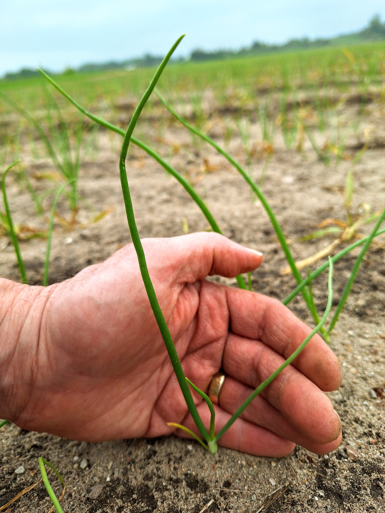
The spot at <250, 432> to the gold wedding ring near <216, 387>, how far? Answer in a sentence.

Measured point to point, the spot at <250, 432> and the gold wedding ring near <216, 387> are 0.033 m apart.

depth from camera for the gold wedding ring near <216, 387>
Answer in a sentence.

Along the camera's viewing axis, the gold wedding ring near <216, 387> is 0.261 m out.

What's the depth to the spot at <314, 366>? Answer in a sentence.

The spot at <314, 366> is at a depth of 0.232 m.

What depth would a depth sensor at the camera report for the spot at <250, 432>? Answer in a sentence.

The distance between the lens and the spot at <250, 432> is 0.239 m.

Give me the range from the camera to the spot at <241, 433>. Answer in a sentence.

The spot at <241, 433> sits 0.240 m from the camera.

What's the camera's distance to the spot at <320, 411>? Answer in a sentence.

The camera sees the spot at <320, 411> at a depth of 0.216 m.

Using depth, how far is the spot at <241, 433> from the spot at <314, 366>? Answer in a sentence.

The direct distance between the spot at <241, 433> and the spot at <314, 366> works out to 0.054 m.

